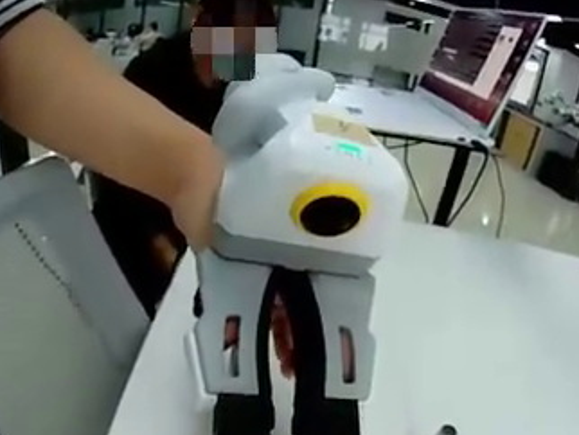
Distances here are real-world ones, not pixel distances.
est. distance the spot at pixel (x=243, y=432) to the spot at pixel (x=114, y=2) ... 603.0 centimeters.
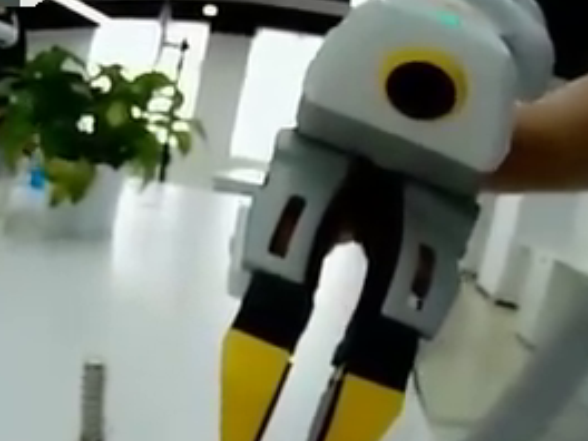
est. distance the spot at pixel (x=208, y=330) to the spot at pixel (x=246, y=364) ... 34.4 centimeters.
